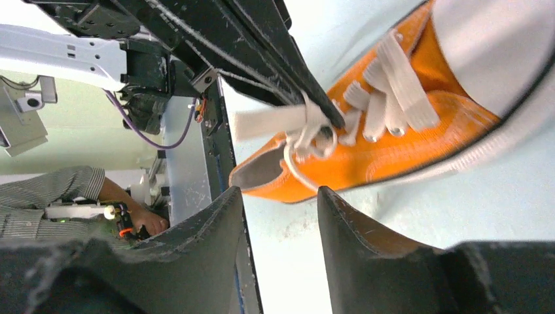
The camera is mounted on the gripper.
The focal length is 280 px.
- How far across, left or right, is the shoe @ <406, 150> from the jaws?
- Approximately 7.0 cm to the right.
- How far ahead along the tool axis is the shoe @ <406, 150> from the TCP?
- Still 1.9 cm.
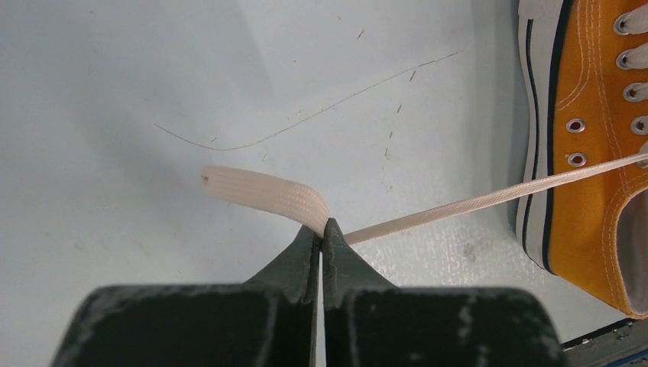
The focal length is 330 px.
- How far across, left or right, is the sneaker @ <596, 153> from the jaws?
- Approximately 14.7 cm to the right.
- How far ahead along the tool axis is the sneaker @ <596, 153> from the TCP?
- Still 4.1 cm.
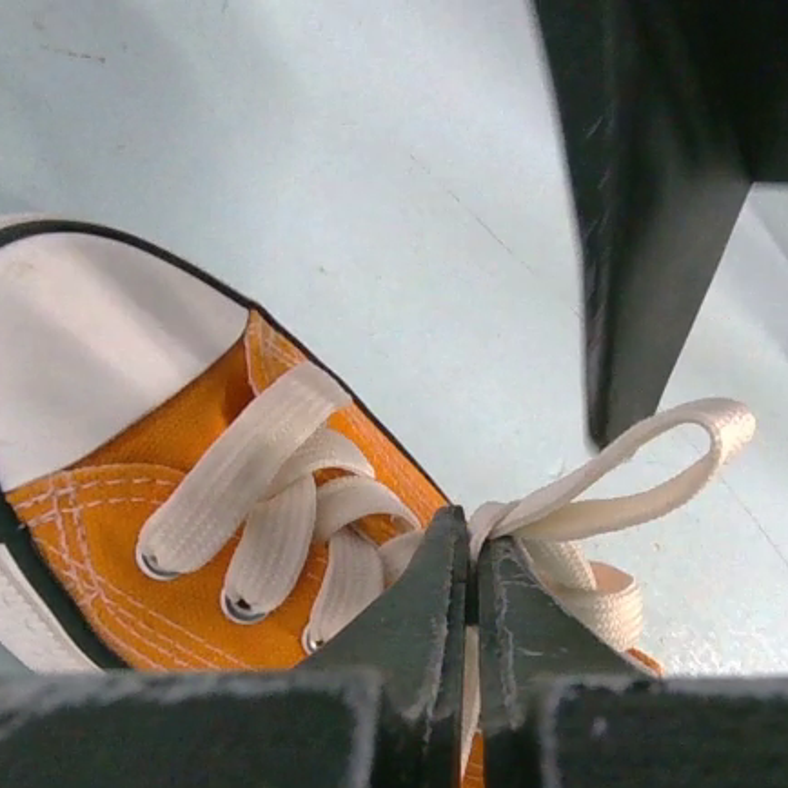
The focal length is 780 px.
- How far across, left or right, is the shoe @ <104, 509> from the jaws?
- Approximately 6.3 cm to the left.
